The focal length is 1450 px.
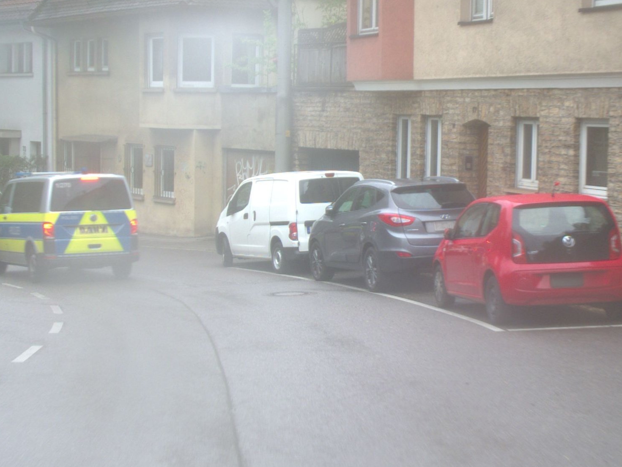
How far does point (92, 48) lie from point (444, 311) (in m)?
26.2

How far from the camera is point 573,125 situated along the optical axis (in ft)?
76.8

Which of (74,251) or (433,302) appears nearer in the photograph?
(433,302)

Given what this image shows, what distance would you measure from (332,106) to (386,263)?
39.1 feet

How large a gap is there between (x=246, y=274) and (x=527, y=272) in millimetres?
10083

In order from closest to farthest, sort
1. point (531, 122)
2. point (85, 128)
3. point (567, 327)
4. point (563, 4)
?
1. point (567, 327)
2. point (563, 4)
3. point (531, 122)
4. point (85, 128)

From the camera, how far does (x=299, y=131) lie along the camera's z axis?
3356 cm

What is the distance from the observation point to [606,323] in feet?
53.9

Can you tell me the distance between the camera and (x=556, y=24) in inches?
921

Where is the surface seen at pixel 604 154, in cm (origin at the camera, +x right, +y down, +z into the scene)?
(464, -124, 2304)

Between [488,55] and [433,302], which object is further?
[488,55]

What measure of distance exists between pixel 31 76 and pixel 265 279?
22.4 metres

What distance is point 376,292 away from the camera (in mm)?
21355

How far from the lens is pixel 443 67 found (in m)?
27.7

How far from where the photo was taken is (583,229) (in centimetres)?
1750

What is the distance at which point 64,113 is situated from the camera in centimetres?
4305

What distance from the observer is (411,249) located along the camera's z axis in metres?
21.0

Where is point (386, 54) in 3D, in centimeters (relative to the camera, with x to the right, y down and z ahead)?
(151, -358, 2921)

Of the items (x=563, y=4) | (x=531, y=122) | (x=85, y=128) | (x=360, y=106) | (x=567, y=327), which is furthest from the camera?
(x=85, y=128)

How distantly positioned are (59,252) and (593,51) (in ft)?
32.0

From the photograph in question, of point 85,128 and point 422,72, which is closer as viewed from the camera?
point 422,72

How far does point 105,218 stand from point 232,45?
39.1ft

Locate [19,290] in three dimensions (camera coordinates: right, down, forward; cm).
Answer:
(-505, 97, 2503)
